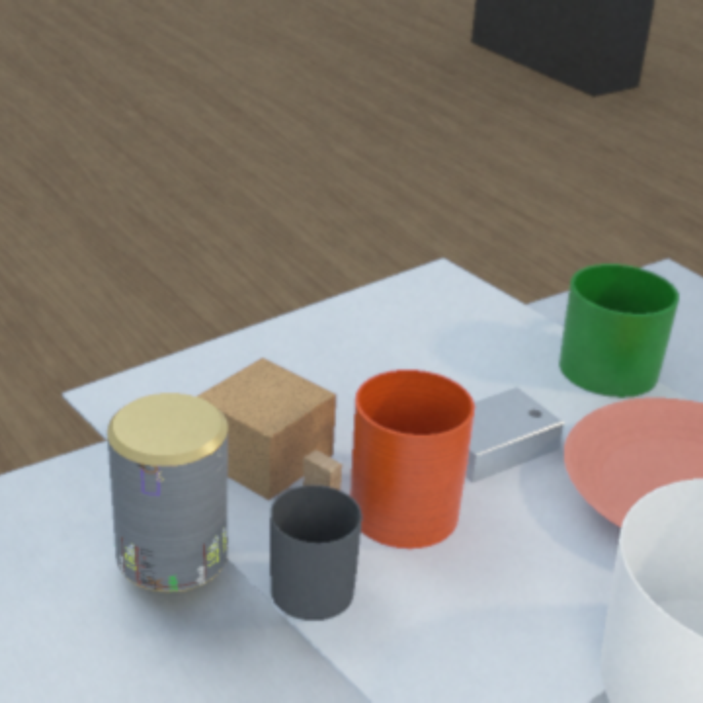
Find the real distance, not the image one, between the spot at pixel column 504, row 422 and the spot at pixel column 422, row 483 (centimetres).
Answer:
14.0
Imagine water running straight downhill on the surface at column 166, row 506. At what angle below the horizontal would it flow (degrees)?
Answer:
90
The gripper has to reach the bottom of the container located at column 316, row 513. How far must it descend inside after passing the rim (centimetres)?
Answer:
5.7
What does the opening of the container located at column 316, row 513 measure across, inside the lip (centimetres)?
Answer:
5.4
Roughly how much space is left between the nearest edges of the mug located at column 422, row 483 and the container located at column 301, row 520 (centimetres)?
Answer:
3.6
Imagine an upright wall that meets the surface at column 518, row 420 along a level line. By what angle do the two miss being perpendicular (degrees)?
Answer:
1
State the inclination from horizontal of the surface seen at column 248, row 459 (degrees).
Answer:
90
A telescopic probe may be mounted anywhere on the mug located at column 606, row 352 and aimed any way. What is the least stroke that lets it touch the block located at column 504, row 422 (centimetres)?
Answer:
7.1
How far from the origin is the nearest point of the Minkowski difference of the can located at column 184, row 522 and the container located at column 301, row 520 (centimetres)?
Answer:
3.2
